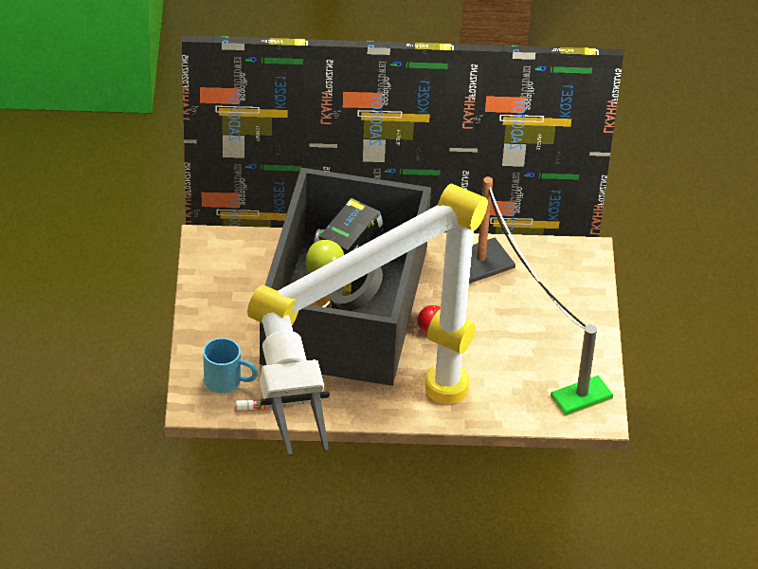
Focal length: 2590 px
Between the spot at <163, 399> and the battery near <249, 405>, the one that lies farther from the camera is the spot at <163, 399>.
For the spot at <386, 446> versus the box near <354, 226>, closer to the camera is the box near <354, 226>.
The real-world distance between the battery near <249, 405> and the box near <354, 226> is approximately 0.4 m.
From where the picture was taken, the mug near <225, 366> is about 4.9 m away.
Measured from the camera, the spot at <604, 392> is 4.9 m away.
From the mug near <225, 366> to the spot at <163, 399> it is 1.1 m.
